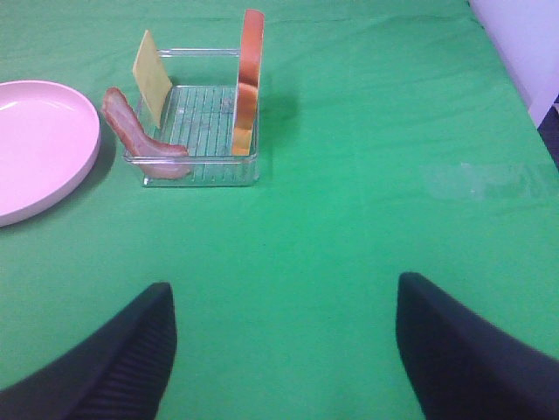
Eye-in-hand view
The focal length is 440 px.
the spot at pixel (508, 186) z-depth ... 18.2 inches
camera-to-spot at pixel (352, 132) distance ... 20.2 inches
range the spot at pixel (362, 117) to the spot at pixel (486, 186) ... 6.3 inches
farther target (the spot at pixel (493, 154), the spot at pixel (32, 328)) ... the spot at pixel (493, 154)
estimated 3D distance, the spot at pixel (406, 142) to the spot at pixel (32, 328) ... 16.3 inches
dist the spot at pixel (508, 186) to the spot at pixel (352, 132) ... 6.9 inches
